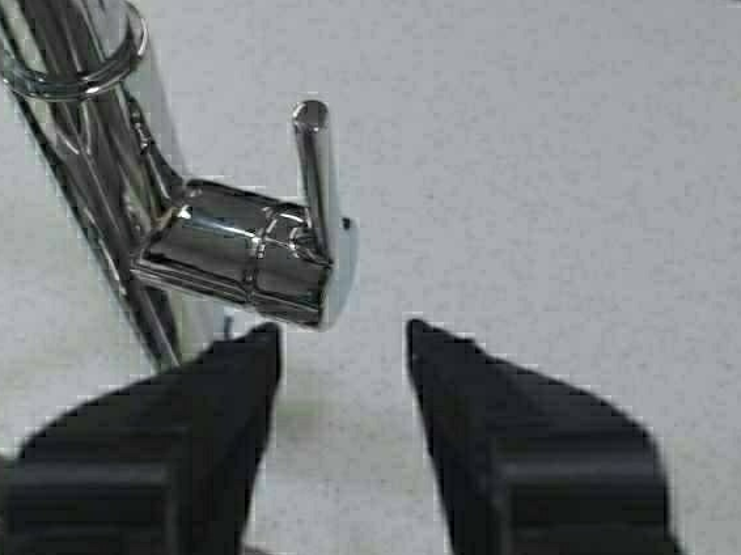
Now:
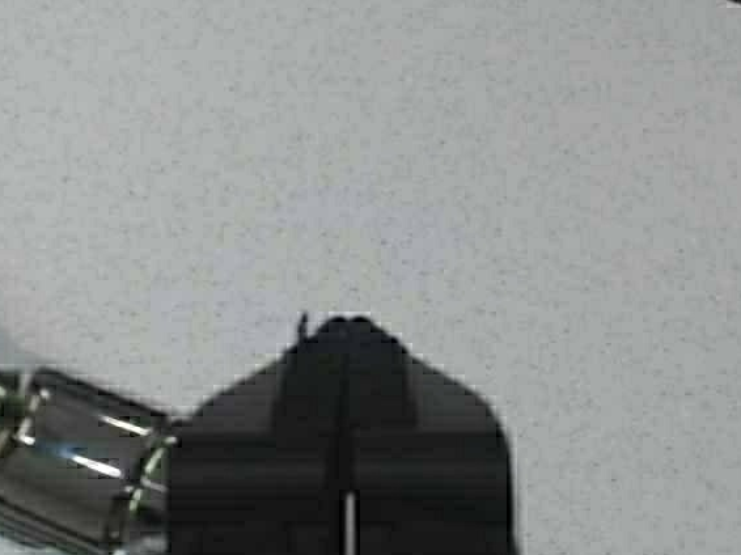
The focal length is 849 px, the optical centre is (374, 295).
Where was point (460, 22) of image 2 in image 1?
[435, 20]
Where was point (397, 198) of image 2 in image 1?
[394, 155]
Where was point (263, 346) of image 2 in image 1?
hidden
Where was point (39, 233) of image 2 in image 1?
hidden
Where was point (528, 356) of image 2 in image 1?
[514, 264]
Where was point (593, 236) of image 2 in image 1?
[561, 169]
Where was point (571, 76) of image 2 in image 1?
[532, 50]
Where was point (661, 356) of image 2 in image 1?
[627, 255]
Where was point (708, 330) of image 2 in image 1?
[666, 231]
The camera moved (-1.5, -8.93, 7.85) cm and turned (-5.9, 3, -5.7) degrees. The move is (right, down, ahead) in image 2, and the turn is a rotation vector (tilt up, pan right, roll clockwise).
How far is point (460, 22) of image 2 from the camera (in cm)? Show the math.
Same point in image 1: (435, 20)
Lens distortion: small
Without the rotation = (435, 20) rotated by (5.9, -3, 5.7) degrees = (424, -73)
Shift in y = -73 - 22 = -95 px
Pixels from centre = -73 - 295 = -368 px
Depth = (focal length * move down - pixels from centre * move ahead) / shift = (849 * (-8.93) - (-368) * 7.85) / (-95) = (-7581.57 - (-2888.8)) / (-95) = -4692.77 / (-95) = 49.4 cm
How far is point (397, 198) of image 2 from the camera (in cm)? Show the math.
Same point in image 1: (394, 155)
Lens distortion: small
Without the rotation = (394, 155) rotated by (5.9, -3, 5.7) degrees = (368, 64)
Shift in y = 64 - 198 = -134 px
Pixels from centre = 64 - 295 = -231 px
Depth = (focal length * move down - pixels from centre * move ahead) / shift = (849 * (-8.93) - (-231) * 7.85) / (-134) = (-7581.57 - (-1813.35)) / (-134) = -5768.22 / (-134) = 43.0 cm
